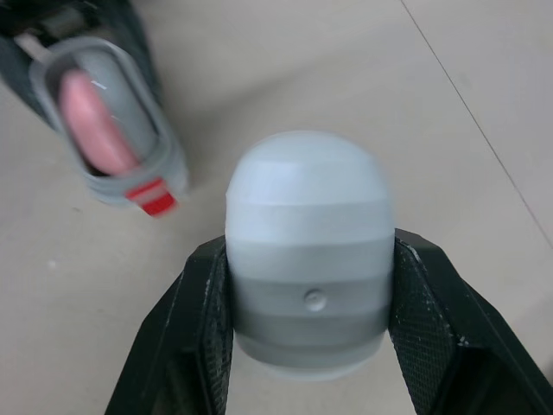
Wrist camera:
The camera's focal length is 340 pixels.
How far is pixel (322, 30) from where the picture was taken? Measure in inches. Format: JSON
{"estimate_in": 10.4}
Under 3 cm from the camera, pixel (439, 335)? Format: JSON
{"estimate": false}
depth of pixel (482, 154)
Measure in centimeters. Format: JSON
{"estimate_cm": 26.4}
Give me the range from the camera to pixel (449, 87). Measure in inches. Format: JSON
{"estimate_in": 10.7}
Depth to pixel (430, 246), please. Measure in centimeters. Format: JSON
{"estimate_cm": 7.6}
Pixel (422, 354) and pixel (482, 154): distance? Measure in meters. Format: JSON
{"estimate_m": 0.247}
